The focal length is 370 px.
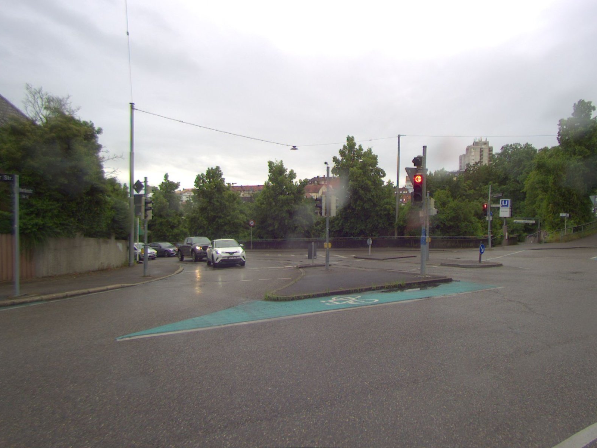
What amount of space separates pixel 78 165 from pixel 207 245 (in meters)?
9.15

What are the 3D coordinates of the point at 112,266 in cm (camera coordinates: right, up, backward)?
(-912, -203, -1834)

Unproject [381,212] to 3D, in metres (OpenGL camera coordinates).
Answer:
(7.47, 0.99, -32.92)

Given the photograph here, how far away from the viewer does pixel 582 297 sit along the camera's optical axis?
7.83 m

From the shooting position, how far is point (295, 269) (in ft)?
50.9

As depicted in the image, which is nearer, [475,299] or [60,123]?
[475,299]

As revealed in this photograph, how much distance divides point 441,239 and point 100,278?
79.3ft

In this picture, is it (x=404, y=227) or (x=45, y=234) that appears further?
(x=404, y=227)

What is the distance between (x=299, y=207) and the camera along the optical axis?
39.1 meters

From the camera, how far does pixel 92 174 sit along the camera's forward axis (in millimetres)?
14621

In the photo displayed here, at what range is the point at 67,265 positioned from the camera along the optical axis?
1524cm

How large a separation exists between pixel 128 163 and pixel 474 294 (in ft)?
63.1

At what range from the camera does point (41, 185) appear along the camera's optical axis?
43.5 ft

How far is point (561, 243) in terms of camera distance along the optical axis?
77.8ft

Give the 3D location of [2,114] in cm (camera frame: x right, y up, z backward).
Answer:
(-986, 350, -1255)

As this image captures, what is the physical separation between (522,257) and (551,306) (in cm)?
1198

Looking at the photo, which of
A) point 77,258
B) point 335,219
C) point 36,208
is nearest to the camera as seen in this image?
point 36,208

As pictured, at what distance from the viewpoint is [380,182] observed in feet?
113

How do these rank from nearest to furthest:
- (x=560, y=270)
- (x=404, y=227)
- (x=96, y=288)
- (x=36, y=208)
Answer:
(x=96, y=288)
(x=560, y=270)
(x=36, y=208)
(x=404, y=227)

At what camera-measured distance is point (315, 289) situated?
8.89m

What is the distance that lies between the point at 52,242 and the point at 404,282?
1320cm

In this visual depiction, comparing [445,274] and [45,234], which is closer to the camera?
[445,274]

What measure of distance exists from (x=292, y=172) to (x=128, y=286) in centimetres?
3110
